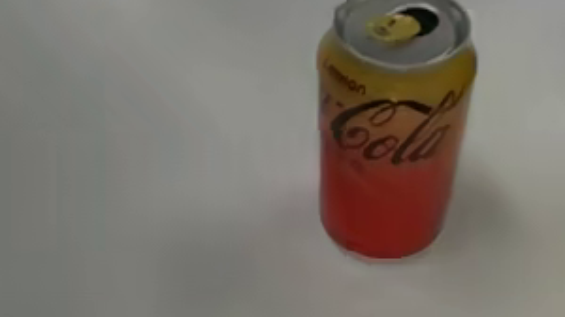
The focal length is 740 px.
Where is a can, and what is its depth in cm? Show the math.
Position in the image: (394, 123)
Edges: (319, 121), (466, 121)
Span in pixels = 466 - 319 = 147 px
True span ~ 6.1 cm
Depth = focal length * true span / span in pixels = 740 * 6.1 / 147 = 30.7 cm
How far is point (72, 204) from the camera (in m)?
0.39
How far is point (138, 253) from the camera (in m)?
0.38
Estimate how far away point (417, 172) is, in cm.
31.5
